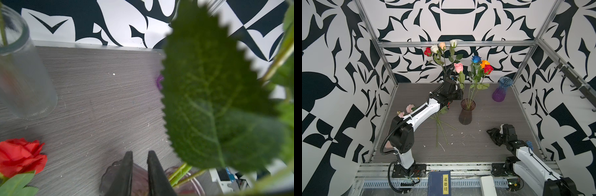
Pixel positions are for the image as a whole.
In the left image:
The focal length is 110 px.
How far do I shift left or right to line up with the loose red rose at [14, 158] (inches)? Left: 7.9 in.
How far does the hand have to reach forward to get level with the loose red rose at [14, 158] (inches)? 2.3 in.
